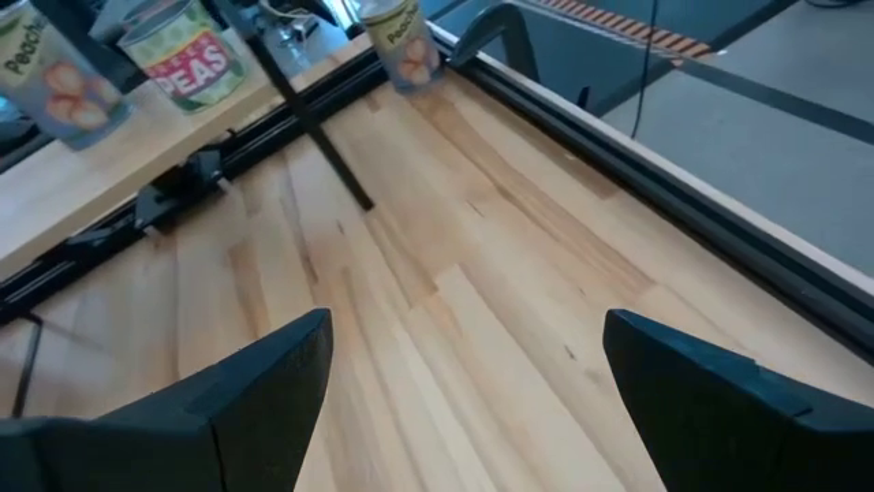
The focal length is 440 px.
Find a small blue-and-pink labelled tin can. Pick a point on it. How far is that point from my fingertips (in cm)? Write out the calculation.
Where the fingertips would meet: pixel (477, 324), depth ~ 10.9 cm
Small blue-and-pink labelled tin can: pixel (396, 25), depth ~ 47.0 cm
Forward = object depth - fingertip depth = 47.0 - 10.9 = 36.1 cm
Right of the fingertips ~ -5.0 cm
Down from the fingertips ~ -25.7 cm
Total distance = sqrt(forward**2 + right**2 + down**2) = sqrt(36.1**2 + (-5.0)**2 + (-25.7)**2) = 44.6 cm
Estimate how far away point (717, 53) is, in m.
1.633
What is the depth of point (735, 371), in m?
0.072
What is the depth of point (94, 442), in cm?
4.0
